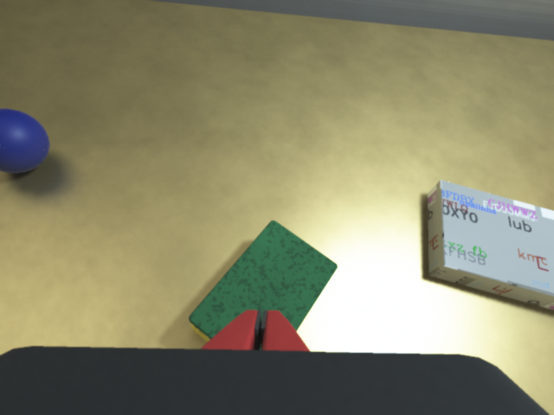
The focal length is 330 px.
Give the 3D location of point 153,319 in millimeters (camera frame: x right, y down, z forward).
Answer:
(-99, 90, 266)

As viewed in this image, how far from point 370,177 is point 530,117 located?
290 millimetres

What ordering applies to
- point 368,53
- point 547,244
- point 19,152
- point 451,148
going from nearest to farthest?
point 19,152 → point 547,244 → point 451,148 → point 368,53

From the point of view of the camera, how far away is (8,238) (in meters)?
0.28

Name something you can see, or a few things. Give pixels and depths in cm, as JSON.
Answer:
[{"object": "box", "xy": [491, 243], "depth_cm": 31.7}, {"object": "ball", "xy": [21, 142], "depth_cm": 28.2}, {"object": "sponge", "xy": [267, 282], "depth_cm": 25.8}]

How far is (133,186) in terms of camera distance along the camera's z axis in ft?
1.07

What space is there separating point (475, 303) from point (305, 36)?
1.373 feet

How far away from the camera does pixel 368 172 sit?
0.38 metres

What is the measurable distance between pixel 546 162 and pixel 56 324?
1.851ft

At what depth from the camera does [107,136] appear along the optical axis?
0.35 metres

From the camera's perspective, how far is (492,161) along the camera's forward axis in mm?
415

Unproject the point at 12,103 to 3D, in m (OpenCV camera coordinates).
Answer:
(-0.285, -0.112, 0.358)

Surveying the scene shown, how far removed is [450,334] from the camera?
294mm

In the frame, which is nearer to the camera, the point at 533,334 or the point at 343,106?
the point at 533,334

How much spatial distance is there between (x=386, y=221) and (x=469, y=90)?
0.29 meters

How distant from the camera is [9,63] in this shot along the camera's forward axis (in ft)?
1.27

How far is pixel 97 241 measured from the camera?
0.960 ft
